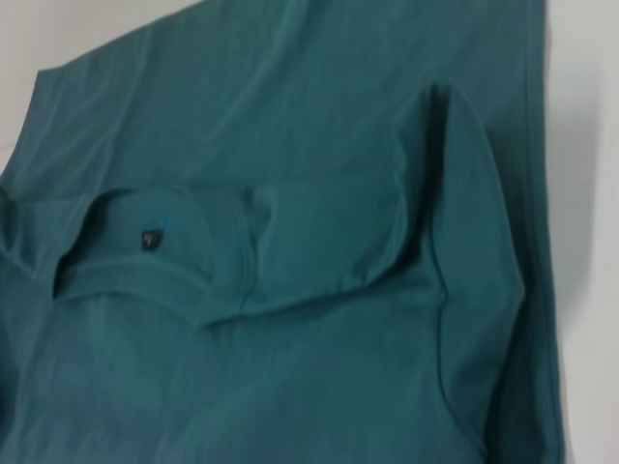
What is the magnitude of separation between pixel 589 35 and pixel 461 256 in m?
0.145

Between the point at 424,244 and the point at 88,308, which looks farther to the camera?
the point at 88,308

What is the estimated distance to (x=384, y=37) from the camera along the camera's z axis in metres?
0.393

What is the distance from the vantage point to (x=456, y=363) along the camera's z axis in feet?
0.856

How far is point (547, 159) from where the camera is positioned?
29.4cm

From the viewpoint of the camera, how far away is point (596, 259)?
0.853 feet

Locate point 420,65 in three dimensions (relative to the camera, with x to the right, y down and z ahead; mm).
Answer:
(65, -105, 365)

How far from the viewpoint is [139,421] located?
35.4 centimetres

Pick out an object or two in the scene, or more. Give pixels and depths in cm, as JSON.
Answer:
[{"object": "folded sleeves", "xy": [455, 184], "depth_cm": 27.4}]

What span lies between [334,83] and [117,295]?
0.212 m

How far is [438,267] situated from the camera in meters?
0.288

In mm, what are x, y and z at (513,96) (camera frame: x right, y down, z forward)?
(107, -75, 320)

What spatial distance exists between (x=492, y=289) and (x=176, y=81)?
1.151 feet

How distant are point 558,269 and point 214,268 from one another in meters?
0.203

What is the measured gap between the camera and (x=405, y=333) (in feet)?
0.935

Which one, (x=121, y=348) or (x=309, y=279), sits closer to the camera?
(x=309, y=279)

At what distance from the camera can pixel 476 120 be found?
26.5 centimetres
